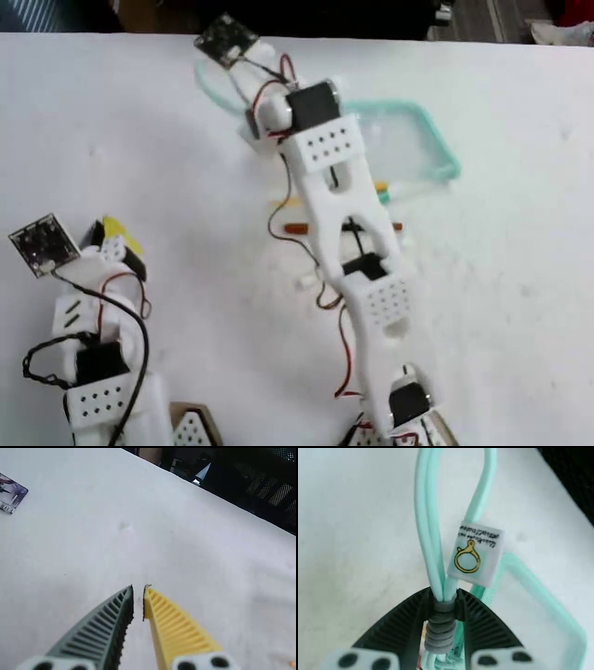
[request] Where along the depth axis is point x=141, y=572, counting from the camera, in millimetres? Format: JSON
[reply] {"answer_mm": 268}
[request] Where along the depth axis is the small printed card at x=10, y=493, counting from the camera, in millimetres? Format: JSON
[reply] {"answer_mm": 272}
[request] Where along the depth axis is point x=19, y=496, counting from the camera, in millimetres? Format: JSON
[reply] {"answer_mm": 284}
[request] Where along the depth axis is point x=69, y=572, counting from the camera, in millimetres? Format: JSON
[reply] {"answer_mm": 237}
